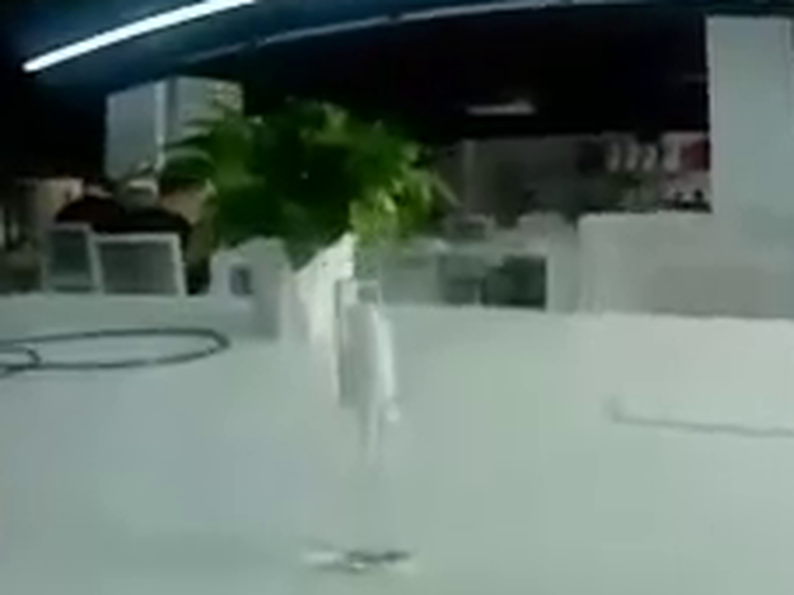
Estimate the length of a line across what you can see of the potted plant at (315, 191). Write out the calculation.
Actual span ≈ 26.4 cm
Opposite edges: (230, 247), (403, 134)
Span in pixels = √((403 - 230)² + (247 - 134)²) = 207 px
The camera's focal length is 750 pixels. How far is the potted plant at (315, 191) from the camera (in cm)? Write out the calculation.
Depth = focal length × actual span / span in pixels = 750 × 26.4 / 207 = 95.7 cm
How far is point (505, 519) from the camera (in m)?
0.36
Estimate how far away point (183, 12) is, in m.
4.10
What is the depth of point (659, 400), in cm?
60.5
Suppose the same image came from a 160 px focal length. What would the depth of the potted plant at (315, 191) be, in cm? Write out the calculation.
Depth = focal length × actual span / span in pixels = 160 × 26.4 / 207 = 20.4 cm
